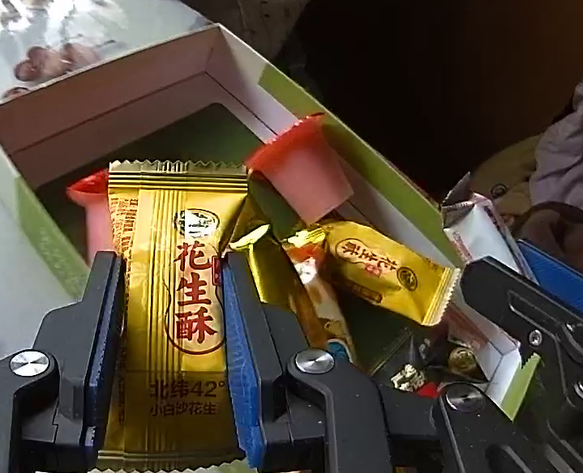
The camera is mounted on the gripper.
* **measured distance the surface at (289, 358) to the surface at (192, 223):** 5 cm
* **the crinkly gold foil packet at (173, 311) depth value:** 11 cm
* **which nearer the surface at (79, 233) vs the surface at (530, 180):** the surface at (79, 233)
